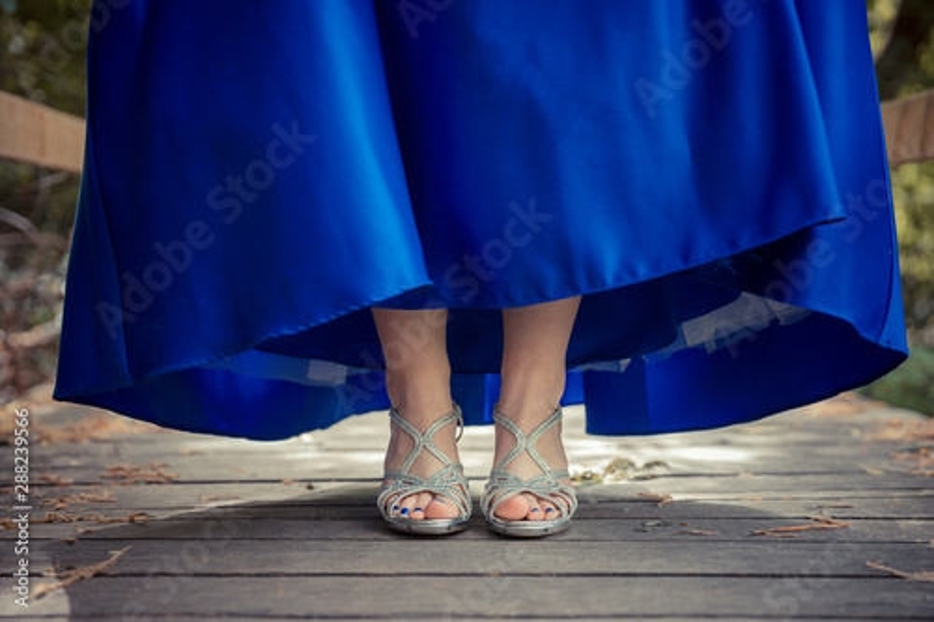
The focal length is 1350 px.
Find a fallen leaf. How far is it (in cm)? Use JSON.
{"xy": [75, 576], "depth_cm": 121.7}
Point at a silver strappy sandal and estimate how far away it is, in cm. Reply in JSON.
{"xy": [533, 484], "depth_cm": 138.7}
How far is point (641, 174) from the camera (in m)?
1.32
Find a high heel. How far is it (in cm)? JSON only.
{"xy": [430, 484], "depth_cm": 139.2}
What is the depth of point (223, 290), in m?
1.29
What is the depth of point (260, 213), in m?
1.28
